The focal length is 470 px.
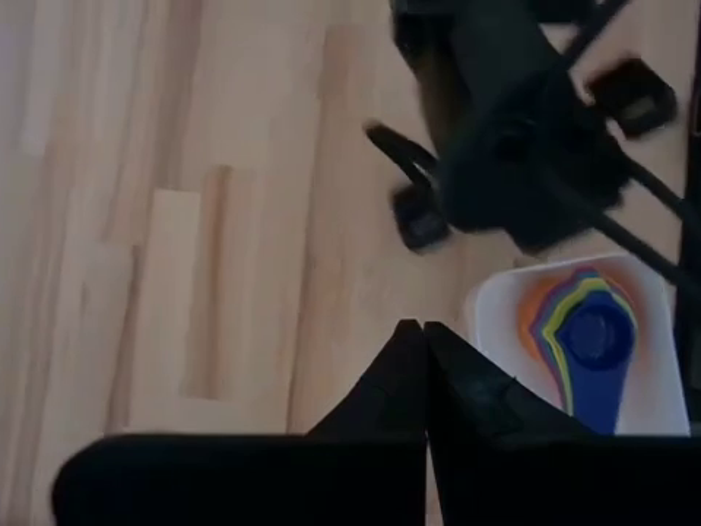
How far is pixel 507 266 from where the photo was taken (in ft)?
1.34

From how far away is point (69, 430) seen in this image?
41.7 centimetres

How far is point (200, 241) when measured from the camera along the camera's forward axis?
41.8cm

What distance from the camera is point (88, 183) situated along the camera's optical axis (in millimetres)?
423

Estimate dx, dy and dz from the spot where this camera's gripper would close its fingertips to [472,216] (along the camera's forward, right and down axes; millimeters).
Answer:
(96, 35, -40)

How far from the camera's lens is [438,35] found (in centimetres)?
20.2

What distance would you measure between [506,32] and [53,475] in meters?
0.47

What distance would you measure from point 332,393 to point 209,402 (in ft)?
0.34

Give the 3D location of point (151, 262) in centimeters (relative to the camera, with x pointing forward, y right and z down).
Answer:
(41.9, -17.0, -0.1)

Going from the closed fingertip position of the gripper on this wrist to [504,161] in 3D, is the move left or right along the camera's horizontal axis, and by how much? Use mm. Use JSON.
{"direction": "right", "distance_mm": 42}

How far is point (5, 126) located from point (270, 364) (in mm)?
306

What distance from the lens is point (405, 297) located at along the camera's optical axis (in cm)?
41.0

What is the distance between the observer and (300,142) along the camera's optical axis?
16.43 inches

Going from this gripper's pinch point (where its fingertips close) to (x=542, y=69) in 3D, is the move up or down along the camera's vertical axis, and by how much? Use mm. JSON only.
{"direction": "up", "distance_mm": 87}

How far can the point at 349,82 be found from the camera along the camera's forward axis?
41.7cm

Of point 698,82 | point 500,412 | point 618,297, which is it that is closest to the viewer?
point 500,412

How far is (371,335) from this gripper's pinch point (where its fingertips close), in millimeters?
305

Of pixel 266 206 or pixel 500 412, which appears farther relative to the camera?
pixel 266 206

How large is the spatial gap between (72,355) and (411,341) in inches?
16.30

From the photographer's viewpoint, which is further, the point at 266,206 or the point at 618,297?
the point at 266,206

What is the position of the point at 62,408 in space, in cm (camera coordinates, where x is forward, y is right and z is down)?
(41.7, -24.4, 12.4)

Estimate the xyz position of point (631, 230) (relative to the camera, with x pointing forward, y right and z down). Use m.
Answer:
(0.405, 0.253, -0.030)

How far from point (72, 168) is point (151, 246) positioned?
0.312ft

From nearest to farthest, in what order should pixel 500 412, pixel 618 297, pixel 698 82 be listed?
1. pixel 500 412
2. pixel 618 297
3. pixel 698 82

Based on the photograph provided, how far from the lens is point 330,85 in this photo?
41.8 centimetres

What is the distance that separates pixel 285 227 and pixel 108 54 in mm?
214

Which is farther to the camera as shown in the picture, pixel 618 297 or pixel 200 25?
pixel 200 25
